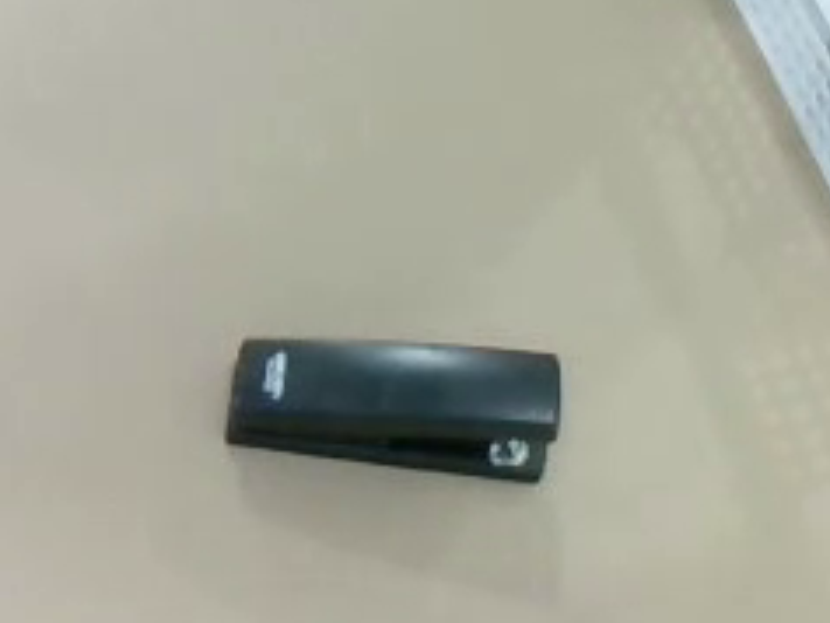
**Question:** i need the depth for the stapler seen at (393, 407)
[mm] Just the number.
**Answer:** 427

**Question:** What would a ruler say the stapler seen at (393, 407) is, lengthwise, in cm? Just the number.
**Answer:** 11.3

